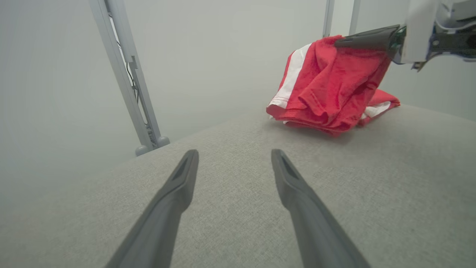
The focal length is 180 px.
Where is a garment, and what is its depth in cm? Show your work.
Position in the image: (333, 77)
Edge pixels: (286, 67), (369, 103)
Span in pixels = √((369 − 286)² + (103 − 67)²) = 90 px
True span ≈ 14.2 cm
Depth = focal length × true span ÷ span in pixels = 180 × 14.2 ÷ 90 = 28.4 cm
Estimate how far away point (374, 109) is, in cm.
33.1
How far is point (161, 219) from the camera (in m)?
0.06
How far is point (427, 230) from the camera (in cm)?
14.9
